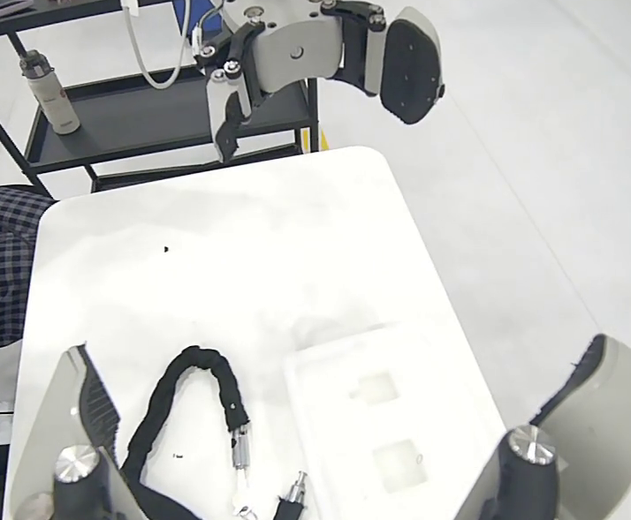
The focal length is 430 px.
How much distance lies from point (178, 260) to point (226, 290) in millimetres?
97

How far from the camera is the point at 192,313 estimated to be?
1.941 ft

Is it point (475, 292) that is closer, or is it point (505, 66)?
point (475, 292)

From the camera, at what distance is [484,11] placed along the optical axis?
2.226 meters

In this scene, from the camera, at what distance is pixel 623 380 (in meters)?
0.078

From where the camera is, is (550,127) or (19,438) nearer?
(19,438)

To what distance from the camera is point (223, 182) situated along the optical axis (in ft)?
2.428

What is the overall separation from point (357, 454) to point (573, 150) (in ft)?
5.223

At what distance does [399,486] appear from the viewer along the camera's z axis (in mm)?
420

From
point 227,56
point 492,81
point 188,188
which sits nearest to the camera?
point 227,56

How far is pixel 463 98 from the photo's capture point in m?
1.795

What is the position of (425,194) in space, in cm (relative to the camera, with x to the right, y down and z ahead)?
(37.1, -22.4, 147.9)

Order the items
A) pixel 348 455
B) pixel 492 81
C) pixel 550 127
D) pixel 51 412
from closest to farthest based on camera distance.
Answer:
pixel 51 412 < pixel 348 455 < pixel 550 127 < pixel 492 81

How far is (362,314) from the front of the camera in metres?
0.574

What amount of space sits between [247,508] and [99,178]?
4.332ft

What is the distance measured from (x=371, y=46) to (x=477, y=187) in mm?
1345

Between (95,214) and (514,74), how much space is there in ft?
6.049

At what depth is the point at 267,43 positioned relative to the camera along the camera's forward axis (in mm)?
270

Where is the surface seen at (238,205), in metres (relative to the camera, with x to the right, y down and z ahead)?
(-0.128, -0.089, 0.707)

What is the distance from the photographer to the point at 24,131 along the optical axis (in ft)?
5.921

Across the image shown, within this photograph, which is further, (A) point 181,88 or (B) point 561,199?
(B) point 561,199

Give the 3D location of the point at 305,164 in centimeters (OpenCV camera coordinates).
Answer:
(-2.0, -16.3, 75.4)

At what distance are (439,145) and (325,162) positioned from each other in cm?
101.2
